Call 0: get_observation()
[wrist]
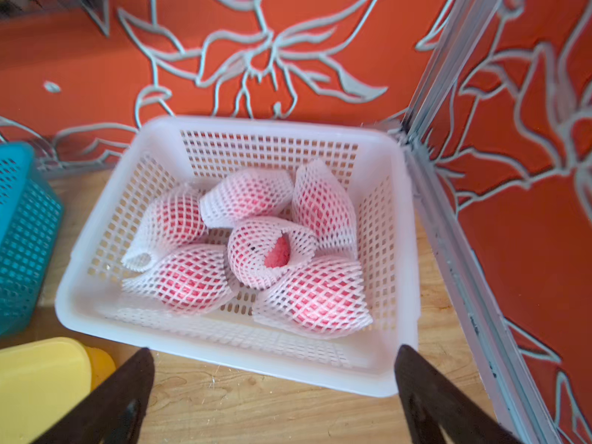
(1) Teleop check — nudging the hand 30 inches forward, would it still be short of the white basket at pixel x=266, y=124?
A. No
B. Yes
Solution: A
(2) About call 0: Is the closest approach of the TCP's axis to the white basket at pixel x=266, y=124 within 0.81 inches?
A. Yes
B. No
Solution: B
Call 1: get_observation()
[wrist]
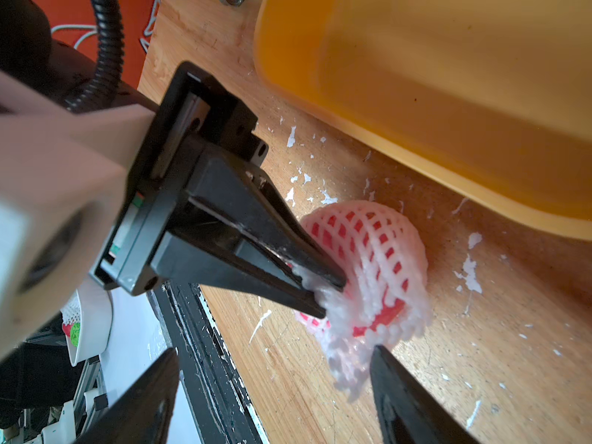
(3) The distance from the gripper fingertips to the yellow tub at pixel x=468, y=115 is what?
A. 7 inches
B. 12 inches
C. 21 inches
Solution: A
